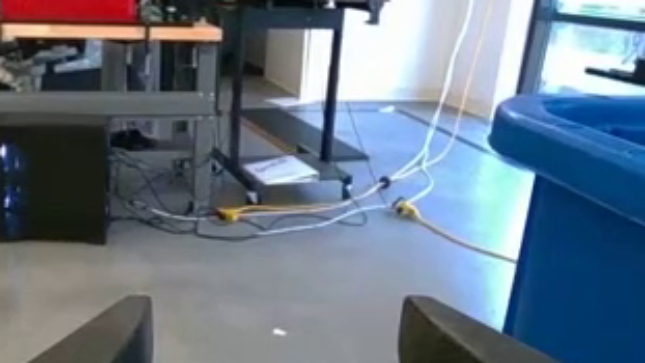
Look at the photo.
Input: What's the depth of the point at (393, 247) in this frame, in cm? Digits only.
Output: 295.5
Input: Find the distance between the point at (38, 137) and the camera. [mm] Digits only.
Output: 2462
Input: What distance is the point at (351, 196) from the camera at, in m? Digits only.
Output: 3.468
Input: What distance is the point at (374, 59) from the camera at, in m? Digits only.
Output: 5.414
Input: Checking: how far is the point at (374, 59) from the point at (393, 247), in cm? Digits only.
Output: 275.1
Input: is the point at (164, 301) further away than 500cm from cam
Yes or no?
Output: No
